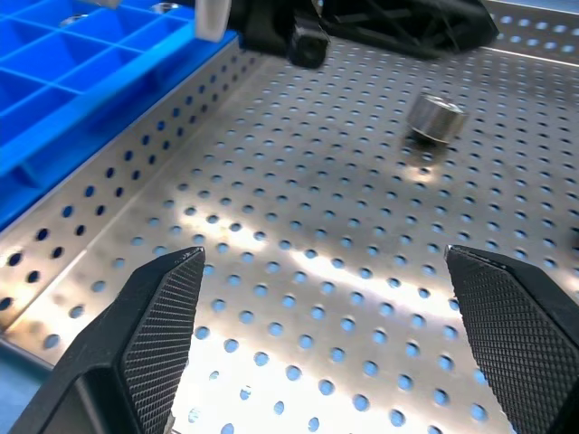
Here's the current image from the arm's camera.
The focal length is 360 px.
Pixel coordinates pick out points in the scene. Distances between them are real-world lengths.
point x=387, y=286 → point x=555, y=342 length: 139 millimetres.
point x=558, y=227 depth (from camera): 234 millimetres.
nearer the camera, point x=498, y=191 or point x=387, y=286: Point x=387, y=286.
